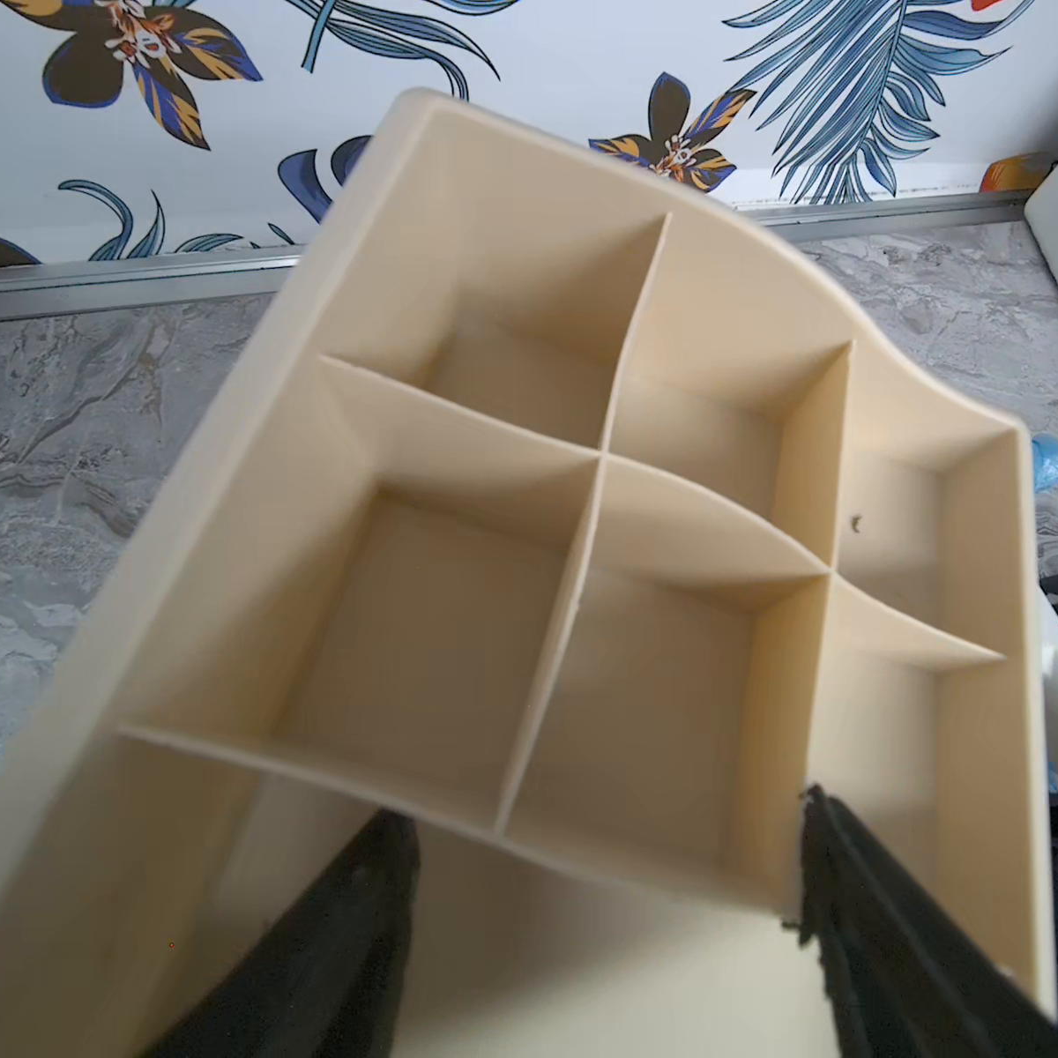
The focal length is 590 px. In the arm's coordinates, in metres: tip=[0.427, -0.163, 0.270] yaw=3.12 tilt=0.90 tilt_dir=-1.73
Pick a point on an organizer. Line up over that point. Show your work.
Organizer: pixel (669, 541)
Spot straight below the gripper: (536, 798)
Error right in the picture ~ 0.010 m
Error up in the picture ~ 0.047 m
Picture right, in the arm's axes = (cos(yaw), sin(yaw)) = (cos(3.12), sin(3.12)) = (-1.000, 0.022)
Picture up, in the arm's axes = (-sin(yaw), cos(yaw)) = (-0.022, -1.000)
Move = error right * picture right + error up * picture up = 0.010 * (-1.000, 0.022) + 0.047 * (-0.022, -1.000) = (-0.011, -0.047) m
New position = tip + move = (0.427, -0.163) + (-0.011, -0.047) = (0.416, -0.210) m
Distance to move = sqrt((-0.011)**2 + (-0.047)**2) = 0.048 m
Lined up before moving (within 0.02 m)? 0.048 >= 0.02, so no
